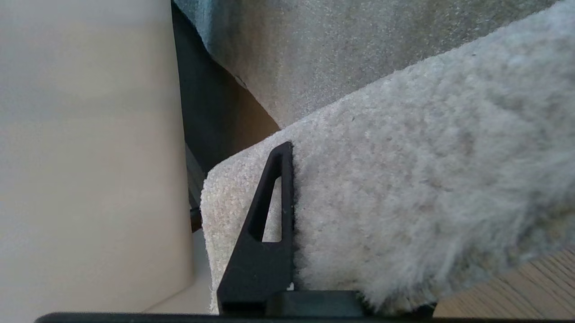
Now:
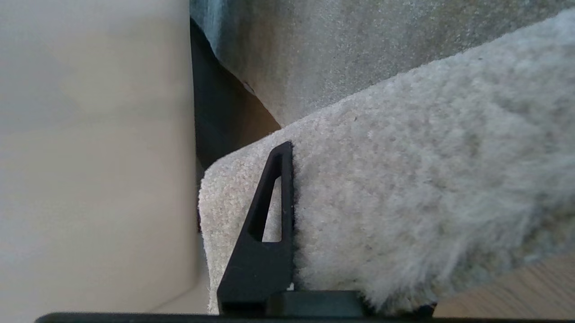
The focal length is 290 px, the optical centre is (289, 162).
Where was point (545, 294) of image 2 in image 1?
[542, 283]
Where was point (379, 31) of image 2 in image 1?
[367, 15]
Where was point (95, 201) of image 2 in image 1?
[81, 196]
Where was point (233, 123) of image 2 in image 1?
[227, 119]
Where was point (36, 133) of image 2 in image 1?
[12, 124]
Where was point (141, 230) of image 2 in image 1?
[131, 227]
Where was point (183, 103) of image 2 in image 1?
[168, 94]
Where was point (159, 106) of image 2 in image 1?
[143, 97]
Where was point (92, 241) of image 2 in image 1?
[80, 238]
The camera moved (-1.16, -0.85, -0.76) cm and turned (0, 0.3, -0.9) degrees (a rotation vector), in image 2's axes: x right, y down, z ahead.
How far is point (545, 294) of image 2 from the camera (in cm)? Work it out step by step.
Same point in image 1: (542, 283)
Lens distortion: small
With the camera's turn undone = (542, 283) rotated by (0, -0.3, 0.9) degrees = (537, 286)
Shift in x = 537 − 545 = -8 px, too small to triangulate
Estimated depth ≈ 20.2 cm
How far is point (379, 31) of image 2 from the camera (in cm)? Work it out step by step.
Same point in image 1: (367, 15)
Lens distortion: small
With the camera's turn undone = (367, 15) rotated by (0, -0.3, 0.9) degrees = (368, 16)
Shift in y = 16 − 31 = -15 px
Pixels from centre = 16 − 162 = -146 px
Depth = (focal length × move down − pixels from centre × move ahead) / shift = (290 × (-0.85) − (-146) × (-0.76)) / (-15) = (-246.5 − 110.96) / (-15) = -357.46 / (-15) = 23.8 cm
